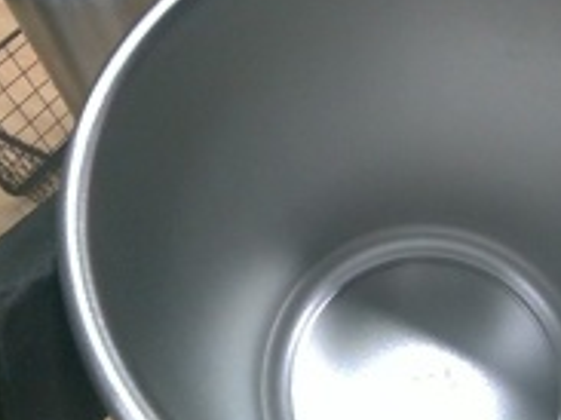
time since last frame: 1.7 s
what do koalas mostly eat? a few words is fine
eucalyptus leaves
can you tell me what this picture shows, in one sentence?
it's a close-up looking down into a shiny grey metal container, with a bit of dark wire mesh off to the left.
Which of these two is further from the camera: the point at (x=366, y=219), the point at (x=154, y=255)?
point at (x=366, y=219)
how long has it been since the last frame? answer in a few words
1.7 seconds
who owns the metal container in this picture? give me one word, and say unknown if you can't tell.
unknown
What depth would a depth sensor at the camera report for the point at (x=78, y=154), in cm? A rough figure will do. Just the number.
7
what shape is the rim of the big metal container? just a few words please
round, like a circle
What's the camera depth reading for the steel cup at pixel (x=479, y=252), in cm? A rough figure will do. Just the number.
11
